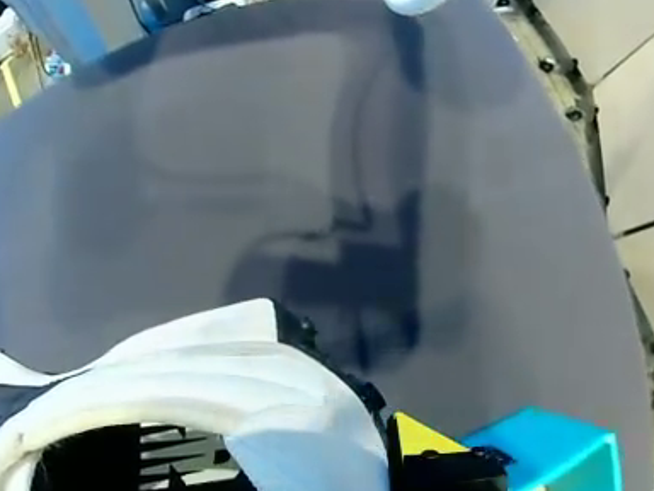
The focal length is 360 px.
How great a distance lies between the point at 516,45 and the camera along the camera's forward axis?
473 millimetres

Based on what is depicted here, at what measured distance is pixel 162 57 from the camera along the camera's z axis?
0.427 m

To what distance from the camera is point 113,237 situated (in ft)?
1.202

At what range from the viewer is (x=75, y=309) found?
0.345 metres

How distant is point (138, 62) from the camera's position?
16.75 inches

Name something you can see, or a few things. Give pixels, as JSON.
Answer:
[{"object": "sneaker", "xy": [174, 391]}]

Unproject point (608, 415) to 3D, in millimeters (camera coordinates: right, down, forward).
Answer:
(379, 227, 338)

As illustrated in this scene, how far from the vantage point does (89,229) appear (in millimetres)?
367

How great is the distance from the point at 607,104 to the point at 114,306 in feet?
6.077

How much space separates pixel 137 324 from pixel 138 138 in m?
0.224

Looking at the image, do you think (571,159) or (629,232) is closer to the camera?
(571,159)

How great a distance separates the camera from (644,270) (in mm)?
970

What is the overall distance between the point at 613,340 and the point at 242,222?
1.641 ft

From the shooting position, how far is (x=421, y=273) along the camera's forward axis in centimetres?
37.2

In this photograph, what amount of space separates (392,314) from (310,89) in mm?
286

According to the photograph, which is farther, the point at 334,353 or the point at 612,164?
the point at 612,164

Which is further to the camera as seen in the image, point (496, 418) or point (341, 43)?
point (341, 43)

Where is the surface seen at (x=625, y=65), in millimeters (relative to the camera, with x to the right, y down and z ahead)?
(1271, -856, 1034)
